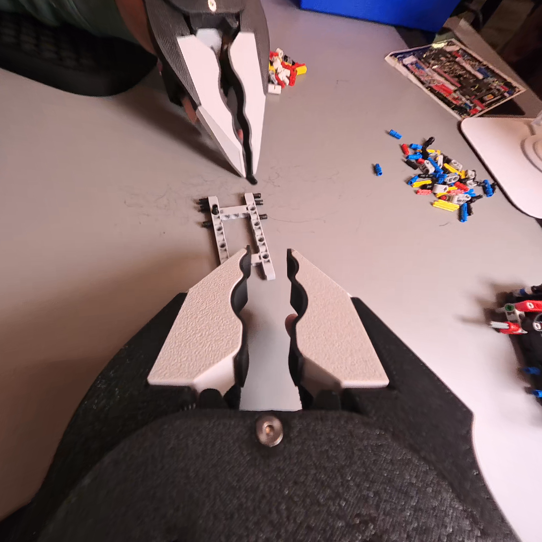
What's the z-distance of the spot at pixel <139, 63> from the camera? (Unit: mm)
254 mm

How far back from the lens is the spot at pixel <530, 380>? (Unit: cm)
18.4 cm

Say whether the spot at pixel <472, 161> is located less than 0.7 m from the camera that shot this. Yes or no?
Yes

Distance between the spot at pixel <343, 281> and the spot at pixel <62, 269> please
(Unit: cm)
21.7 cm

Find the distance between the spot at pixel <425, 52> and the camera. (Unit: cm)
38.6 cm

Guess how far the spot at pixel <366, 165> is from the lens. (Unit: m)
0.257 m

